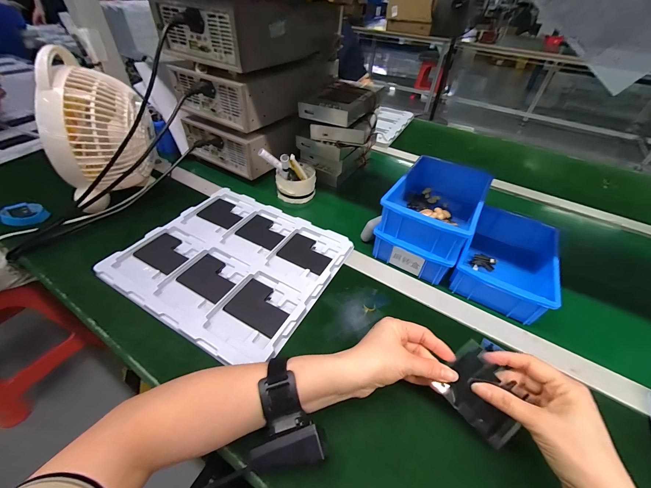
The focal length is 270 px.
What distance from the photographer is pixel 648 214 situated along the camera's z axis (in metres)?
0.694

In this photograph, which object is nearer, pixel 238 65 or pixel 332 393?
pixel 332 393

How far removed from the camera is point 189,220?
1.744ft

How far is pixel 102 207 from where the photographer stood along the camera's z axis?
50.2 cm

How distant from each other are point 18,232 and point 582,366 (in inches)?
34.76

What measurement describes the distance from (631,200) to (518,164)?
10.80 inches

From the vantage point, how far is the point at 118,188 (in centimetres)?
50.5

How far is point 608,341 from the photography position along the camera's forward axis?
0.512 m

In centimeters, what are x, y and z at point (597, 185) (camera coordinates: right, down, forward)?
(74.3, -16.1, 75.2)

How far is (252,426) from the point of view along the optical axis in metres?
0.262

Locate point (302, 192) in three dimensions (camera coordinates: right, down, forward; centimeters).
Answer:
(-4.9, -11.1, 59.5)

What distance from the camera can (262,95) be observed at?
553 mm

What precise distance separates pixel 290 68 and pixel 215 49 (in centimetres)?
15.7

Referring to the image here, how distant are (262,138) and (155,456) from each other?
1.799ft

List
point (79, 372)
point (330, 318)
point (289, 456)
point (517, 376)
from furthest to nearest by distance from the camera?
point (79, 372)
point (330, 318)
point (517, 376)
point (289, 456)

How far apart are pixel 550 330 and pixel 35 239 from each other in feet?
3.212

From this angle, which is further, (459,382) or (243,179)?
(243,179)

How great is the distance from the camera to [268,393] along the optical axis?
259 millimetres

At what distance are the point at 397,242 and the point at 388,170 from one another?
0.363 metres

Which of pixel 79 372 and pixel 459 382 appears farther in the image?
pixel 79 372

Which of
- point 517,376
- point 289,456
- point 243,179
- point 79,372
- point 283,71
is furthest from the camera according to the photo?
point 79,372

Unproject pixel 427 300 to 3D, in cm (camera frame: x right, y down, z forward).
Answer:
(16.2, 9.0, 43.4)

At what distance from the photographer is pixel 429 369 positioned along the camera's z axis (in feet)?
0.948
